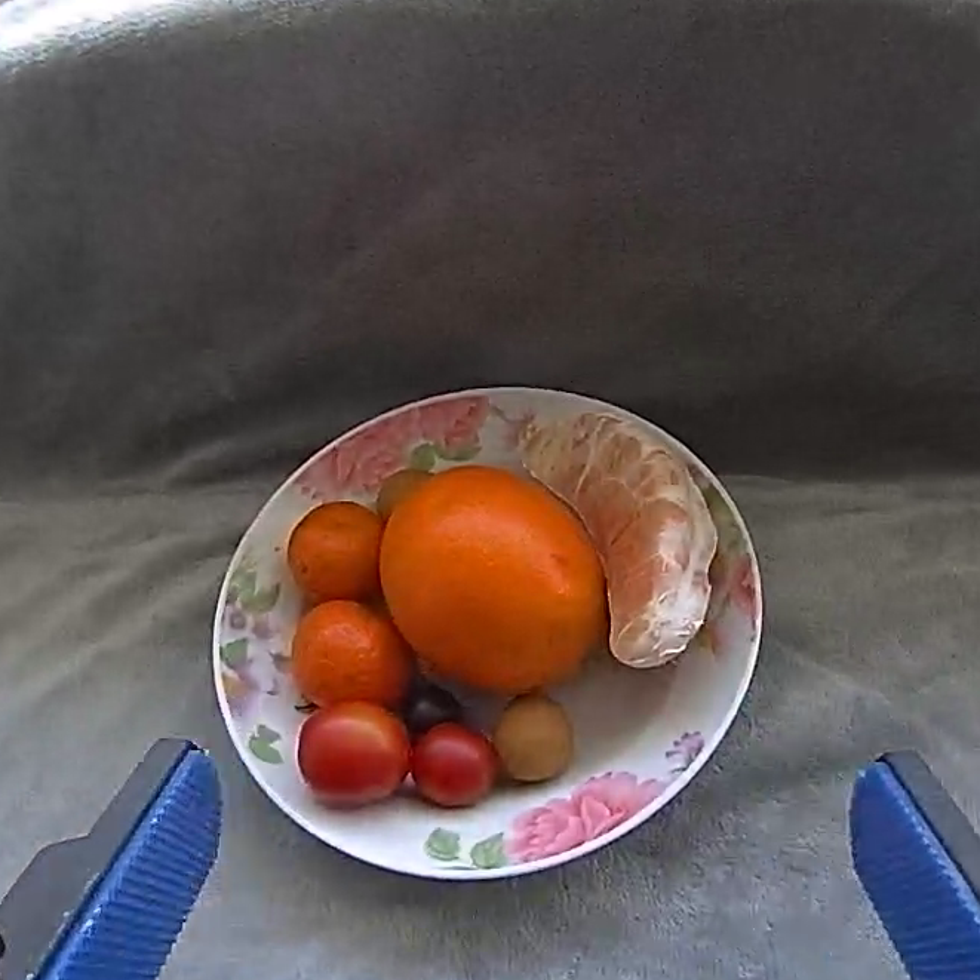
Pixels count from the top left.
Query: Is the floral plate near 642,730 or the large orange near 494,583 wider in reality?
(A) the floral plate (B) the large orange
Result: (A) the floral plate
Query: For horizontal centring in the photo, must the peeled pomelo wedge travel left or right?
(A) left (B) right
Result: (A) left
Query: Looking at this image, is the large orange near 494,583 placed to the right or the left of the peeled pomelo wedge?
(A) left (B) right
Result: (A) left
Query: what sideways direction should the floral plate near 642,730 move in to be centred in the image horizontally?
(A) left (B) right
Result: (A) left
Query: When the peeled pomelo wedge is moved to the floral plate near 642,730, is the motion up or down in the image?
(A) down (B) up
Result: (A) down
